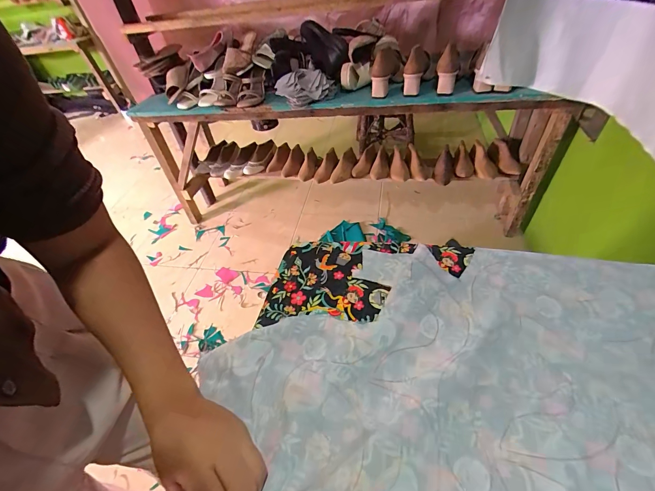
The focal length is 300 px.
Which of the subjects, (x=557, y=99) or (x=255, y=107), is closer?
(x=557, y=99)

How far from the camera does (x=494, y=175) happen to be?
120.3cm

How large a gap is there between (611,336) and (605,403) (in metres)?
0.073

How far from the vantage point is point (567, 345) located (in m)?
0.306

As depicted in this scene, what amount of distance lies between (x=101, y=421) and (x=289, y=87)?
0.986 m

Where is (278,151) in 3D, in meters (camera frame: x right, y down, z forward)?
(-0.241, -0.454, 1.474)

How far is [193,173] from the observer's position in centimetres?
151.6

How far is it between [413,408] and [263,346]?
161 mm

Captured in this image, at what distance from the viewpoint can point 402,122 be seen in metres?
1.674

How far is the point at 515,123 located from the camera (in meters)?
1.183

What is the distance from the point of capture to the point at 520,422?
0.264m

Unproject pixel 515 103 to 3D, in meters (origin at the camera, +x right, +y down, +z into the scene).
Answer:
(0.552, -0.419, 0.896)

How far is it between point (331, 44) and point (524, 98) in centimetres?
63.5

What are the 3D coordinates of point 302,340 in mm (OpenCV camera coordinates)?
(-27, 103, 329)

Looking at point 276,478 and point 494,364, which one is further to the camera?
point 494,364

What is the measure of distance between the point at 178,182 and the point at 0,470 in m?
1.296

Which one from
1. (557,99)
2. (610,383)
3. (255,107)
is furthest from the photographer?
(255,107)

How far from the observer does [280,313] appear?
1.179ft

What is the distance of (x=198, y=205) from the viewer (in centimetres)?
163.7

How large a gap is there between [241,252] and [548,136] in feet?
4.136

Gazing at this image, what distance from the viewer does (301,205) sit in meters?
1.650

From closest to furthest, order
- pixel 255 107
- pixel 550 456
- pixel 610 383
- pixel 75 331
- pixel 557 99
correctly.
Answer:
1. pixel 550 456
2. pixel 610 383
3. pixel 75 331
4. pixel 557 99
5. pixel 255 107

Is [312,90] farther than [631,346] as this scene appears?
Yes
